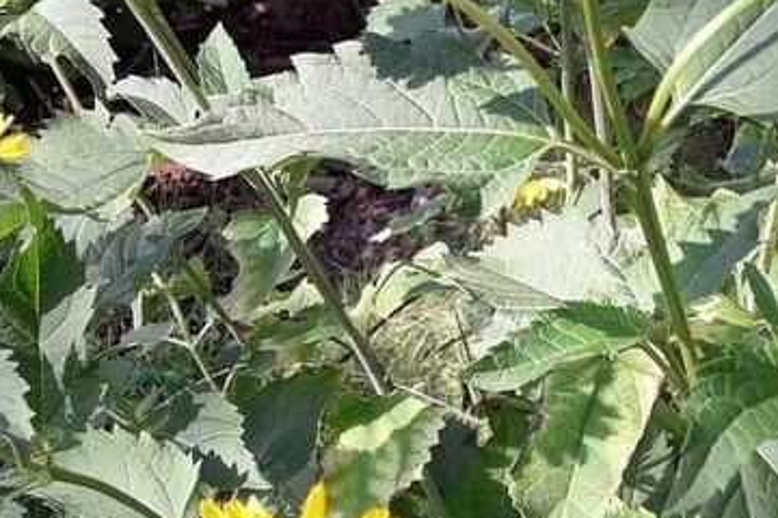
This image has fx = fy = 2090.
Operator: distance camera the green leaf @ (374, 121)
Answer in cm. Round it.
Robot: 33 cm
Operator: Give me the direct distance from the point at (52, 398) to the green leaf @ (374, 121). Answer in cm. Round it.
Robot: 9 cm
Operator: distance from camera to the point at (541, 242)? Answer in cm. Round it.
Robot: 37 cm
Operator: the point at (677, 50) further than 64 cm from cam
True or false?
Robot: false
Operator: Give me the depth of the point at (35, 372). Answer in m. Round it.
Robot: 0.38 m
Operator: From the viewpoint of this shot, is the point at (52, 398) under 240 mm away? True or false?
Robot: false
